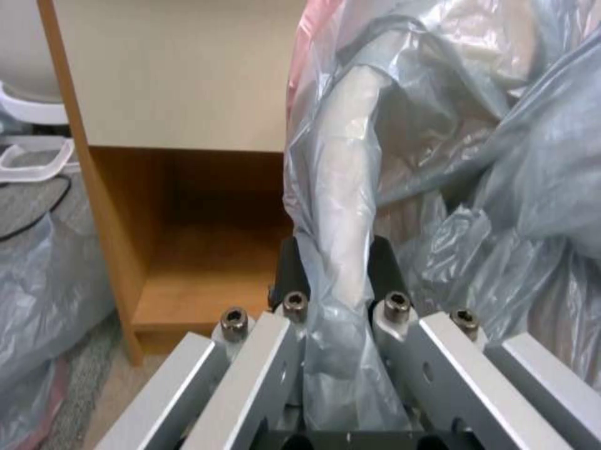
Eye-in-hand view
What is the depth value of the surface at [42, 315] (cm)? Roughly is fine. 39 centimeters
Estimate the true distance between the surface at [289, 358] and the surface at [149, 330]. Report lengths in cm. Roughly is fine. 42 centimeters
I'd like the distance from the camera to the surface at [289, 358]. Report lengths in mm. 83 millimeters
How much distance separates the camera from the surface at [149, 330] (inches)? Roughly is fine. 17 inches
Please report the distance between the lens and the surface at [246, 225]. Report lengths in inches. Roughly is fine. 24 inches
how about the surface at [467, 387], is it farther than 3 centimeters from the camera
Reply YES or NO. YES
